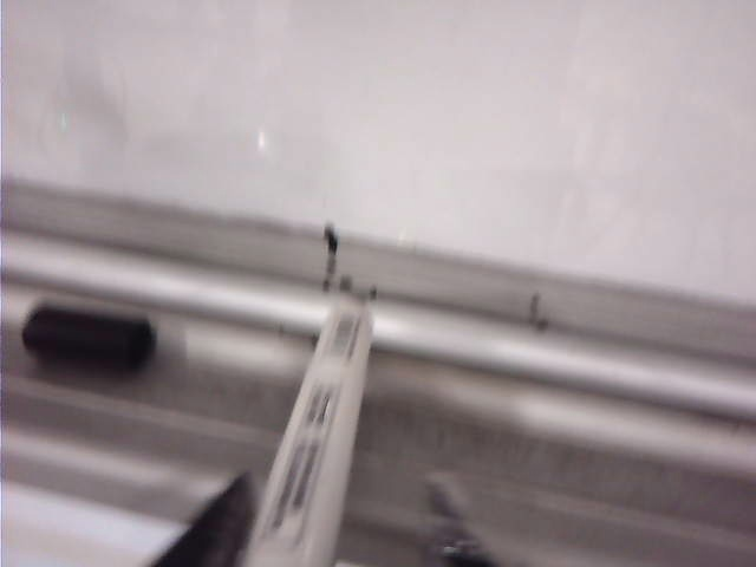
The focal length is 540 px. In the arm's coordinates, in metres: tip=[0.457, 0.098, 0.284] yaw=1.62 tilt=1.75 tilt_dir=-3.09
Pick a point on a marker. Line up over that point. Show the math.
Marker: at (320, 438)
Going straight down, the gripper lands at: (334, 490)
Gap right in the picture ≈ -0.004 m
Gap up in the picture ≈ 0.013 m
Picture right, in the arm's axes = (cos(yaw), sin(yaw)) = (cos(1.62), sin(1.62)) = (-0.049, 0.999)
Picture up, in the arm's axes = (-sin(yaw), cos(yaw)) = (-0.999, -0.049)
Move = gap right × picture right + gap up × picture up = -0.004 × (-0.049, 0.999) + 0.013 × (-0.999, -0.049) = (-0.013, -0.005) m
New position = tip + move = (0.457, 0.098) + (-0.013, -0.005) = (0.444, 0.093) m
Distance to move = √((-0.013)² + (-0.005)²) = 0.014 m
Lined up before moving (within 0.02 m)? 0.014 < 0.02, so yes
